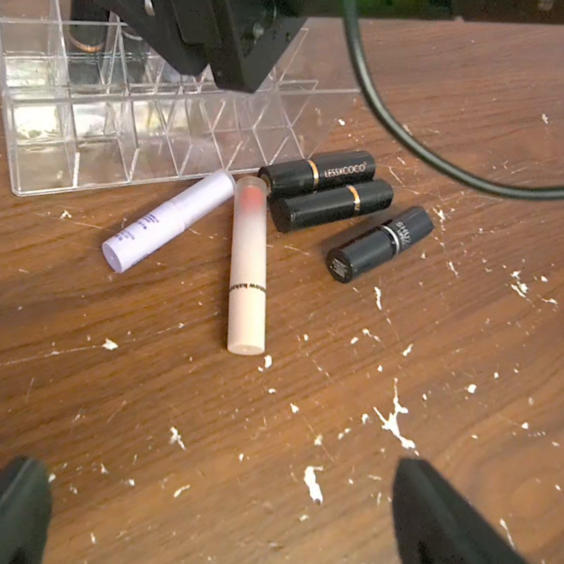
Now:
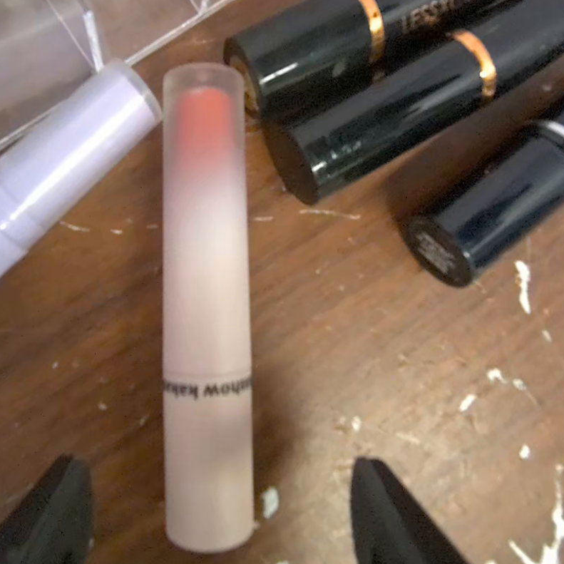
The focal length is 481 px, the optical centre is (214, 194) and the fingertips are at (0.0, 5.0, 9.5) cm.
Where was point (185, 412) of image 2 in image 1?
[241, 294]
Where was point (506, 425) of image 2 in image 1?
[371, 354]
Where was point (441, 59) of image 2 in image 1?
[339, 192]
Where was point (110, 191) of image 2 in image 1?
[210, 220]
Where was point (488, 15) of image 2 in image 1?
[359, 182]
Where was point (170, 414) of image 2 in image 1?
[234, 296]
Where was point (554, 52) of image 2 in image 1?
[383, 202]
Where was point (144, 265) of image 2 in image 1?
[220, 252]
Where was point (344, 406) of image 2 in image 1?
[300, 329]
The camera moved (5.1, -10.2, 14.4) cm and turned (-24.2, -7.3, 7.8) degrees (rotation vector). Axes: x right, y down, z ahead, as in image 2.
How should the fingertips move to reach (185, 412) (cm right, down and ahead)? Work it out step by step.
Match in image 1: (241, 294)
Lens distortion: small
With the camera's turn undone = (241, 294) rotated by (24.2, 7.3, -7.8) degrees = (304, 79)
Parallax in y = 79 - 412 = -333 px
Pixels from centre = 79 - 194 = -115 px
Depth = (focal length × move down - pixels from centre × move ahead) / parallax = (481 × (-10.2) - (-115) × 14.4) / (-333) = (-4906.2 - (-1656)) / (-333) = -3250.2 / (-333) = 9.8 cm
Right of the camera ≈ -0.6 cm
Down from the camera ≈ 4.1 cm
From the fingertips = (right, down, depth) - fingertips = (-0.6, 4.1, 9.8) - (0.0, 5.0, 9.5) = (-0.6, -0.9, 0.3) cm
If I closed now, would that point be between the fingertips? maybe
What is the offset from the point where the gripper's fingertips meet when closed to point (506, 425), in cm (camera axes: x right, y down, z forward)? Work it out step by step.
Match in image 1: (371, 354)
Lens distortion: small
With the camera's turn undone = (371, 354) rotated by (24.2, 7.3, -7.8) degrees = (442, 121)
Parallax in y = 121 - 425 = -304 px
Pixels from centre = 121 - 194 = -73 px
Depth = (focal length × move down - pixels from centre × move ahead) / parallax = (481 × (-10.2) - (-73) × 14.4) / (-304) = (-4906.2 - (-1051.2)) / (-304) = -3855 / (-304) = 12.7 cm
Right of the camera ≈ 7.7 cm
Down from the camera ≈ 5.7 cm
From the fingertips = (right, down, depth) - fingertips = (7.7, 5.7, 12.7) - (0.0, 5.0, 9.5) = (7.7, 0.7, 3.2) cm
If I closed now, would that point be between the fingertips? no
